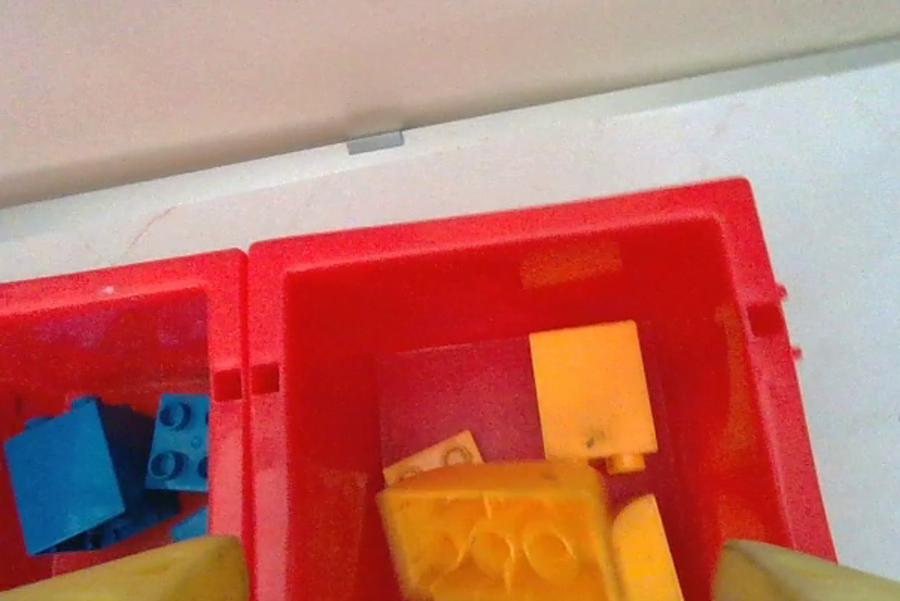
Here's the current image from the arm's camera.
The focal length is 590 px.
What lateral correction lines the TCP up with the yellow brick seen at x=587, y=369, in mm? 31mm right.
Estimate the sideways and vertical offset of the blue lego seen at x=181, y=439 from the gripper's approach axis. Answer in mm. 98mm left; 37mm down.
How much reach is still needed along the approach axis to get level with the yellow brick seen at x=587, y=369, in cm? About 8.4cm.
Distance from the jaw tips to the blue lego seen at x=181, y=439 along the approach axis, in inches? About 3.5in.
